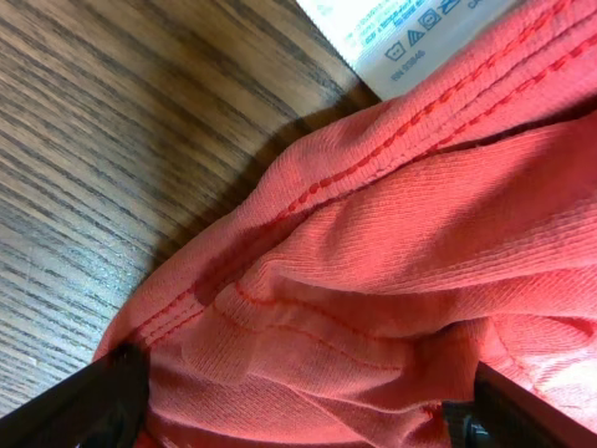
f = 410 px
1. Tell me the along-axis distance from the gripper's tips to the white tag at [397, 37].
0.6 in.
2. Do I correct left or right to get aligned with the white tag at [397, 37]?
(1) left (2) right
(2)
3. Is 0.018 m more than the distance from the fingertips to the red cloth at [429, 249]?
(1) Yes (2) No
(2)
